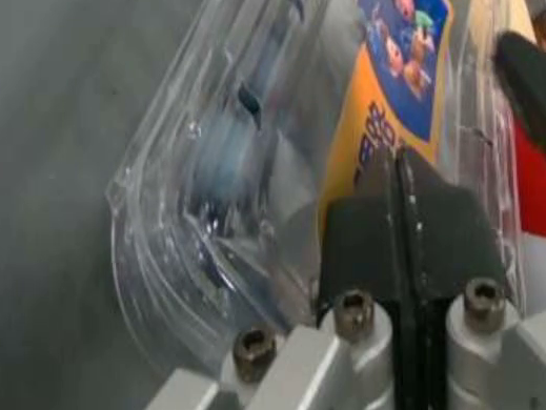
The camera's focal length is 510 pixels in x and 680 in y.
Question: From where this photo was taken, how far away is pixel (544,258), in millimeters? Number only.
Answer: 293

Question: What's the spatial distance between pixel (28,144) and pixel (426,213), in millimeters? Number only.
Answer: 84

Question: How far is pixel (28,144) from where the picture was taken, in millimeters? Number only.
Answer: 100

Question: For this image, determine the depth of pixel (450,408). (Unit: millimeters) Number only.
Answer: 99

Question: Judging from the image, how far is pixel (185,22) from pixel (150,148), in millimeters? Number only.
Answer: 31

